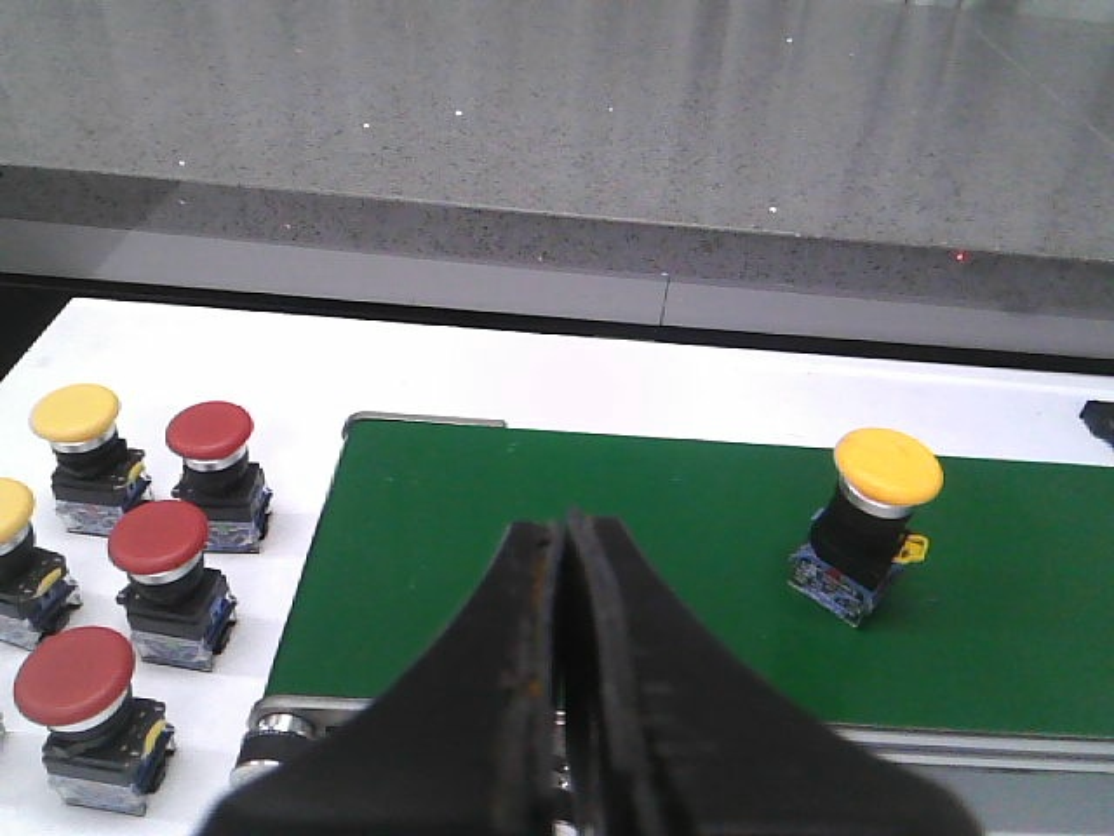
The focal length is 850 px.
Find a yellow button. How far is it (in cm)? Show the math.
Position in the image: (888, 465)
Edge pixels: (838, 467), (940, 467)
Size in the image = 940 - 838 = 102 px
Actual size ≈ 3.6 cm
Depth = focal length × actual size / size in the image = 850 × 3.6 / 102 = 30.0 cm
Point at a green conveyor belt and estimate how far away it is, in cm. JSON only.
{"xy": [987, 640], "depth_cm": 34.4}
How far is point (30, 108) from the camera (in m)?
0.608
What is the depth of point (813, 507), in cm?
39.6
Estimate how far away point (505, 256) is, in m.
0.574
